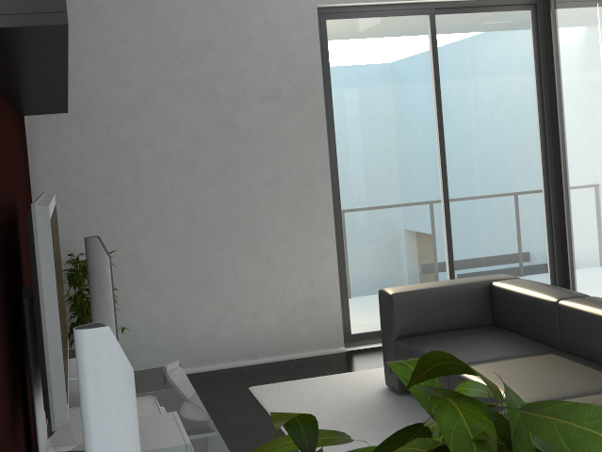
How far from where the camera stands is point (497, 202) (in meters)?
7.04

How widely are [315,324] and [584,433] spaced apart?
20.5ft

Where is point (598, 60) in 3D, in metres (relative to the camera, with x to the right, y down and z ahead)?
(2.26, -1.26, 6.43)

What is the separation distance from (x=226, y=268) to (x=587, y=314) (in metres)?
2.77

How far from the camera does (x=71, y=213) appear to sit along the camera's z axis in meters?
5.99

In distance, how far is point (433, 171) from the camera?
22.5 feet

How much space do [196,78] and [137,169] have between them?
0.81 m

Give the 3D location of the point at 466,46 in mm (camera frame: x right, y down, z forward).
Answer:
(1360, -1476, 6877)

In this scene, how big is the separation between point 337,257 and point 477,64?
1976 millimetres

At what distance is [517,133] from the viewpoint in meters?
7.06

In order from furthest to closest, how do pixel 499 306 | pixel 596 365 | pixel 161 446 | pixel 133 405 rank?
pixel 499 306
pixel 596 365
pixel 161 446
pixel 133 405

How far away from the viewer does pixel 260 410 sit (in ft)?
17.4

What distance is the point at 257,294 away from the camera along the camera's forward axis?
21.0 ft

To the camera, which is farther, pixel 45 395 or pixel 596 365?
pixel 596 365

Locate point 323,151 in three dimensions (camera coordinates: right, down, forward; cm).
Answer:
(17, -58, 647)

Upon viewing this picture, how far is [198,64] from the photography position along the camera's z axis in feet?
20.2

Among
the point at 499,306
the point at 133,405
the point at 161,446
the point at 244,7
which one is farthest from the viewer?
the point at 244,7

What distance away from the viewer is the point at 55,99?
14.3 ft

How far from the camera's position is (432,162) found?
22.4 ft

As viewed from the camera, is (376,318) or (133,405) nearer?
(133,405)

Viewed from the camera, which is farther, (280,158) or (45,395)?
(280,158)

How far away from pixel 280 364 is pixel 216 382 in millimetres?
583

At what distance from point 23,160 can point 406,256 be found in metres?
3.16
